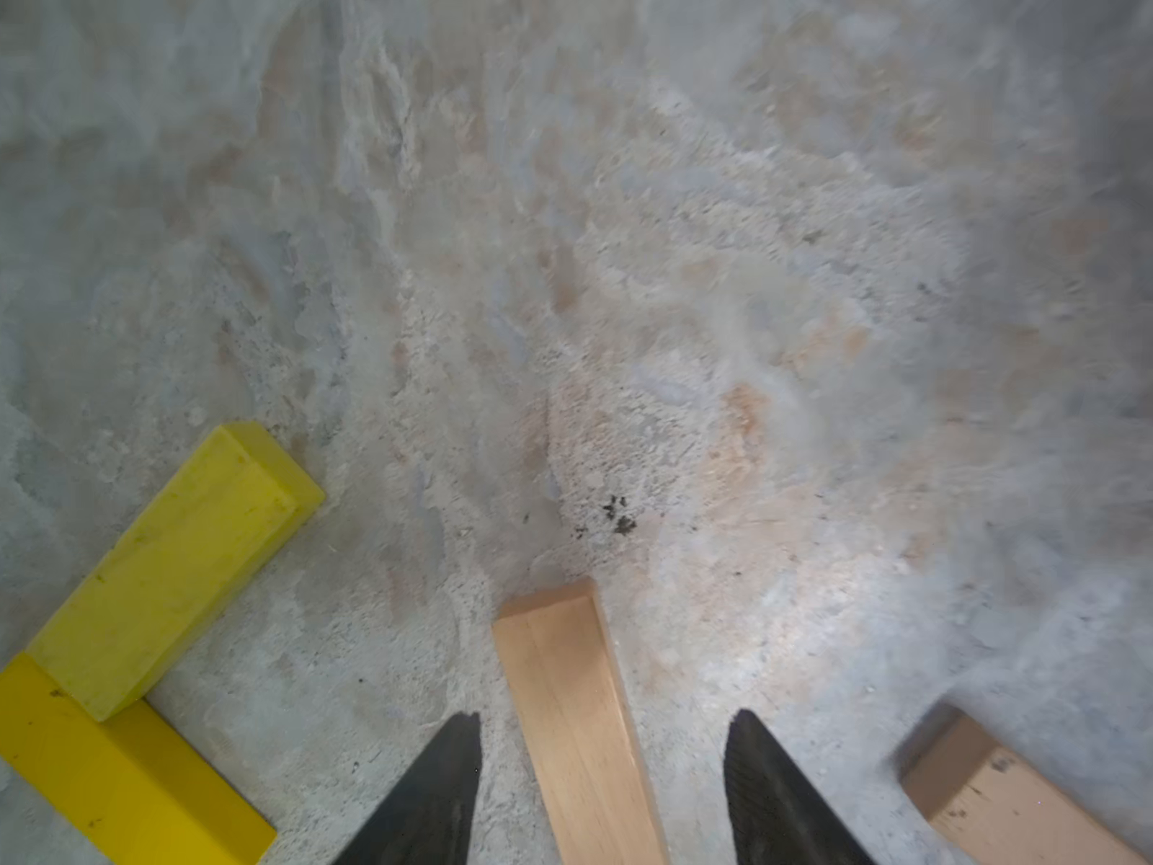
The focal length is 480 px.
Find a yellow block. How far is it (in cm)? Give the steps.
Pixel: (237, 499)
Edge pixels: (63, 688), (282, 450)
Size in pixels = sqrt((282 - 63)^2 + (688 - 450)^2) = 323 px
True size: about 8.8 cm
Depth = focal length * true size / size in pixels = 480 * 8.8 / 323 = 13.1 cm
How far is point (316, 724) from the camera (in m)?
0.142
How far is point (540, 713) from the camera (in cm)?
12.8
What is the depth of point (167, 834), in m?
0.137
